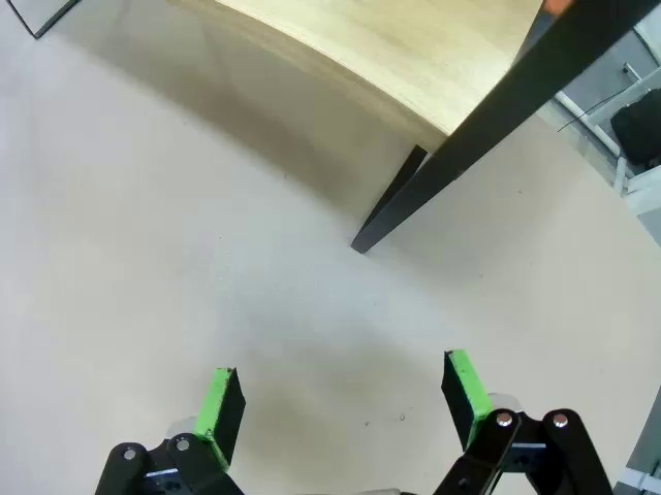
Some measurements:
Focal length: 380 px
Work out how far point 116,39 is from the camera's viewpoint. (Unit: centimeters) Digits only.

28.8

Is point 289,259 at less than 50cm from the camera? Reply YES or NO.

YES

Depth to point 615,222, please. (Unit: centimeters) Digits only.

24.0

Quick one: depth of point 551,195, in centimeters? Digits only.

24.7

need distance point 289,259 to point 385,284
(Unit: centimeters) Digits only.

6.4

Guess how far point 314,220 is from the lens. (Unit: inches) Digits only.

9.8

